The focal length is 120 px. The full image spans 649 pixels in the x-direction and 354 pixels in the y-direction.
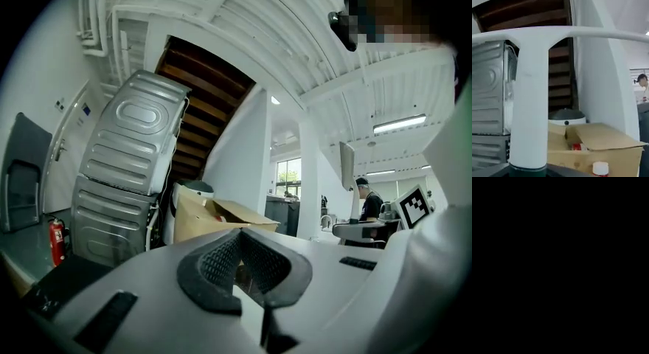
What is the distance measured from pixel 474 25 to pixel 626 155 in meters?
2.053

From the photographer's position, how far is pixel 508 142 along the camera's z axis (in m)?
0.747

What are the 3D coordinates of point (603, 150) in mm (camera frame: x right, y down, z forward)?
(177, 240, 442)

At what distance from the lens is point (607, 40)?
0.876m

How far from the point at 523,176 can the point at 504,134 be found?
0.823 metres

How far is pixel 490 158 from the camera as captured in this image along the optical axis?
686mm

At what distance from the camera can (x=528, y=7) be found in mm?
1390

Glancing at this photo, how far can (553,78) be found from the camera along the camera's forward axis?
2208mm

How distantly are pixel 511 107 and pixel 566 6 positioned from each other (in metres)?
1.397

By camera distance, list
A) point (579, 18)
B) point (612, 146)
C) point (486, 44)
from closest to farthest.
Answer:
point (612, 146) < point (486, 44) < point (579, 18)

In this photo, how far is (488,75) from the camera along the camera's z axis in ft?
2.805

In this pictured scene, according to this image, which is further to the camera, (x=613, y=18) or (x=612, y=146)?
(x=613, y=18)

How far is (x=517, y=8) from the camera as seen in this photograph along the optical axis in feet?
4.465

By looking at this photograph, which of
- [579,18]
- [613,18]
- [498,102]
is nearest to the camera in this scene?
[498,102]

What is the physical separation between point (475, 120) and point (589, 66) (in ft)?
4.357

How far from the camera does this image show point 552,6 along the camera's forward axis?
144.6 centimetres

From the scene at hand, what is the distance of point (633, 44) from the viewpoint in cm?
512.4

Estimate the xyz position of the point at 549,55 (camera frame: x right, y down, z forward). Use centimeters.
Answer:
(-15.4, -50.9, 183.5)

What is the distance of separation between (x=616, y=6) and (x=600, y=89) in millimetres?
4090

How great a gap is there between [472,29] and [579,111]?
1869mm

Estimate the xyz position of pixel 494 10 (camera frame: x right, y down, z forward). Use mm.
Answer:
(-799, -1054, 1298)

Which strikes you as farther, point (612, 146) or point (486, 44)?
point (486, 44)
